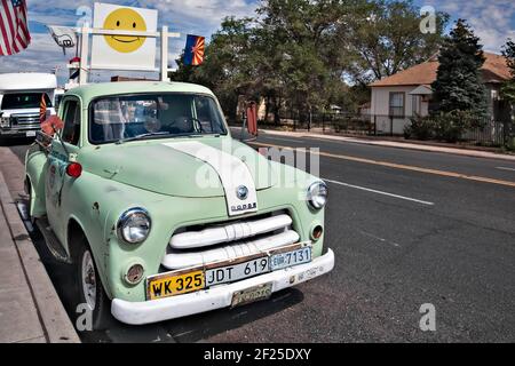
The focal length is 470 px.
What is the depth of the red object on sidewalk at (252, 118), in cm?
518.4
